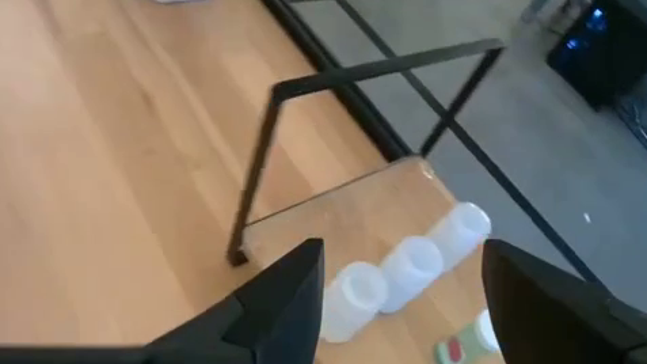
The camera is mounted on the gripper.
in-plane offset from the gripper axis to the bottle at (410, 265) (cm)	2.2 to the right, then 8.6 down
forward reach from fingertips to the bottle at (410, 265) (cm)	15.0
